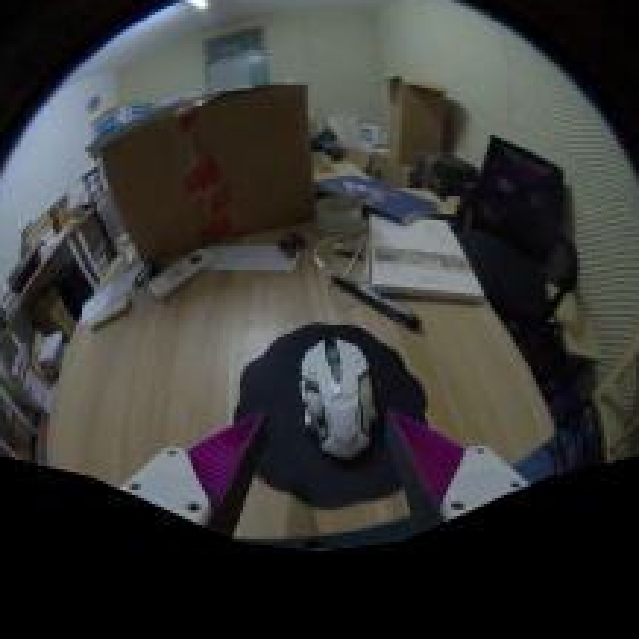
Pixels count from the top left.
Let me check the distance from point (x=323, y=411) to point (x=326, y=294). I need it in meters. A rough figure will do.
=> 0.19 m.
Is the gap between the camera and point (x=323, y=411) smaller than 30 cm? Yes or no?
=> Yes.
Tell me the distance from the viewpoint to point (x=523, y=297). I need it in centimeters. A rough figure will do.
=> 70 cm.
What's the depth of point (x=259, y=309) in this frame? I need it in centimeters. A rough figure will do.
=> 35 cm.
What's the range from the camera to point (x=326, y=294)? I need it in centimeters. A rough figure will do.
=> 36 cm.
